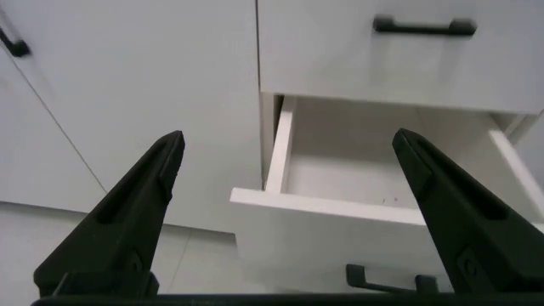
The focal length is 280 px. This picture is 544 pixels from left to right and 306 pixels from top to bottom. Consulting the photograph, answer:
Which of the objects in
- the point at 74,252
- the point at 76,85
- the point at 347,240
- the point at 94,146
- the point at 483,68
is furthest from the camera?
the point at 94,146

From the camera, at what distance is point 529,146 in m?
0.412

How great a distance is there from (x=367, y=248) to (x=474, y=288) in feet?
0.789

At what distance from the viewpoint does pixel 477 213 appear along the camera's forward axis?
0.082 meters

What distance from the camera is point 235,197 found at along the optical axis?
28.3 cm

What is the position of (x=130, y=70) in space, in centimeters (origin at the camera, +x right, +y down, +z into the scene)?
(-20.5, -12.9, 40.7)

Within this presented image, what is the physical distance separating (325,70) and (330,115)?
277 mm

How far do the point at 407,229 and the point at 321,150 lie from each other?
0.305m

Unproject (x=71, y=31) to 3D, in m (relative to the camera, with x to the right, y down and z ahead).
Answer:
(-0.270, -0.173, 0.378)

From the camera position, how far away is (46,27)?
0.381 meters

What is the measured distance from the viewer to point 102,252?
70mm

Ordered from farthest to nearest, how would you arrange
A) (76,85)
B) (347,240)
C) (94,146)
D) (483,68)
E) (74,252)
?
(94,146) > (76,85) > (483,68) > (347,240) > (74,252)

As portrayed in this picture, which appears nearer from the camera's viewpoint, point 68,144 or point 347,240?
point 347,240

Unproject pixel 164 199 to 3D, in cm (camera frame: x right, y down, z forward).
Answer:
(-4.1, 1.6, 10.8)

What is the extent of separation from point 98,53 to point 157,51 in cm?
9.3

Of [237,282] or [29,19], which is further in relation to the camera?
[237,282]

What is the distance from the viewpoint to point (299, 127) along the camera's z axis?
60.7 cm

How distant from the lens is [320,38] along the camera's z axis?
1.111ft

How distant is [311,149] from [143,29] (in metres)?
0.356

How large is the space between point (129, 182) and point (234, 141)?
1.265 feet

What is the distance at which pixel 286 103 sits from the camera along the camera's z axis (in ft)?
1.445

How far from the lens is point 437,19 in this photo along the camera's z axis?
308 mm

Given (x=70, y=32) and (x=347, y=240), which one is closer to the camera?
(x=347, y=240)
